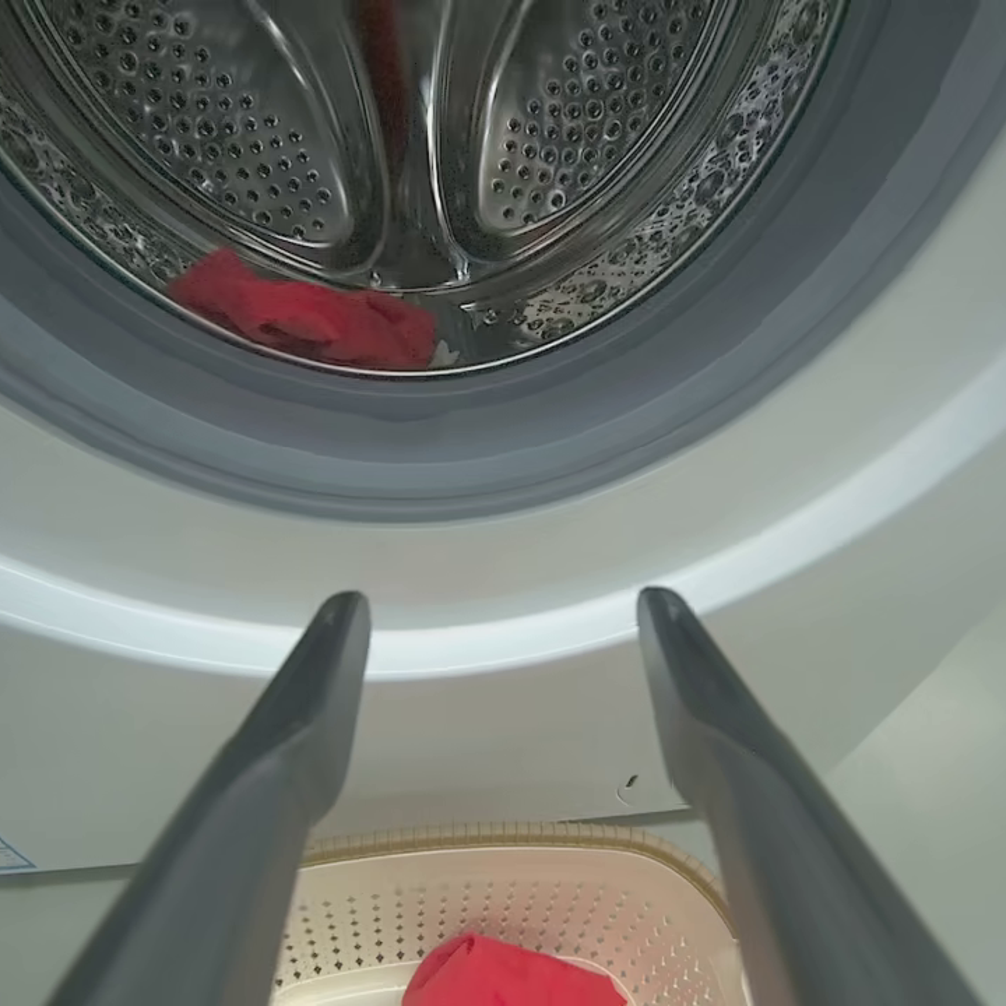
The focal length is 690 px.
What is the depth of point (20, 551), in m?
0.230
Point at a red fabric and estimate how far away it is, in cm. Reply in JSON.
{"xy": [341, 326], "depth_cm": 27.6}
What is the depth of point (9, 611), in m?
0.228
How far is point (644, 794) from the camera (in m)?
0.418
